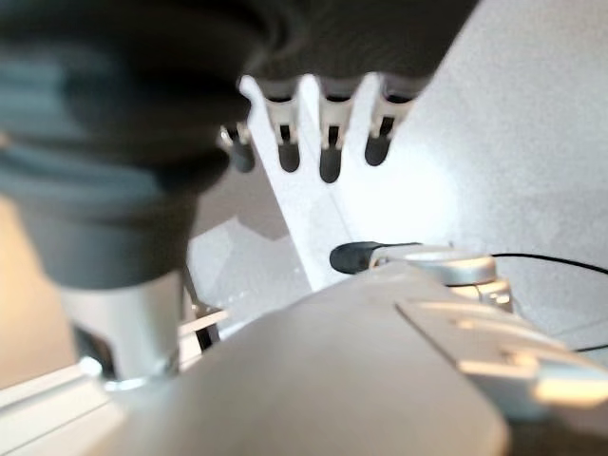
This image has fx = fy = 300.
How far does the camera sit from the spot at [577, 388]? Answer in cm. 9.5 cm
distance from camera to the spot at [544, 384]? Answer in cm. 9.7 cm
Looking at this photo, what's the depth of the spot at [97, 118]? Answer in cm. 4.9 cm
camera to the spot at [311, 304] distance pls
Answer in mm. 169 mm
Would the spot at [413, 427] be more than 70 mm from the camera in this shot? yes
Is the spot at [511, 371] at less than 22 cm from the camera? yes
